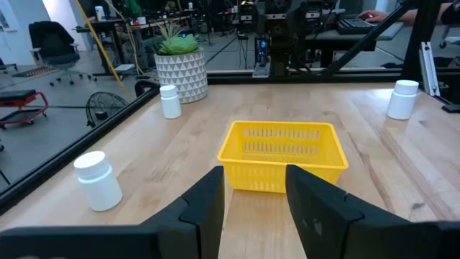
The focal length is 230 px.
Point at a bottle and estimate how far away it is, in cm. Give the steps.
Location: (98, 179)
Edges: (86, 153), (110, 207)
Size in pixels = sqrt((110 - 86)**2 + (207 - 153)**2) = 59 px
Real size ~ 7.8 cm
Distance from the camera = focal length * real size / size in pixels = 230 * 7.8 / 59 = 30.4 cm
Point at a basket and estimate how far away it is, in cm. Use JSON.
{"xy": [283, 155], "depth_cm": 37.1}
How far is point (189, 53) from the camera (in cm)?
59.0
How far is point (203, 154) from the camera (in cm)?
40.6
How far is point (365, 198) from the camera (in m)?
0.29
